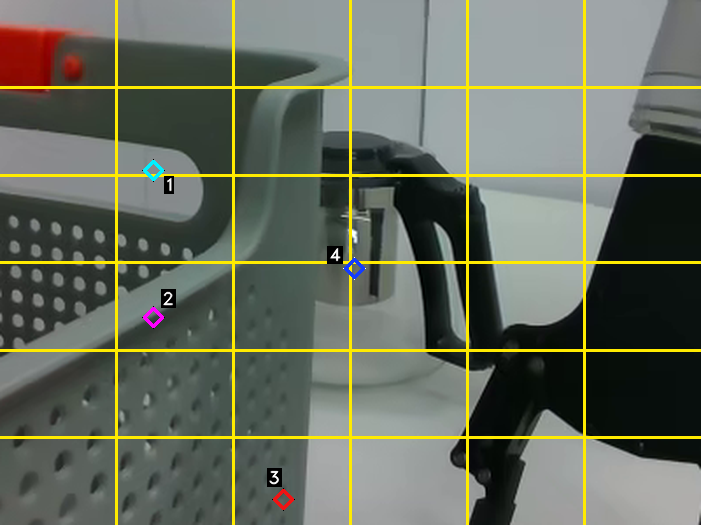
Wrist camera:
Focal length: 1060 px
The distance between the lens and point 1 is 0.628 m.
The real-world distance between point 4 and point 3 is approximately 0.230 m.
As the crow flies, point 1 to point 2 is 0.419 m.
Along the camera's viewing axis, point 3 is 0.323 m out.
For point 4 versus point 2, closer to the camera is point 2.
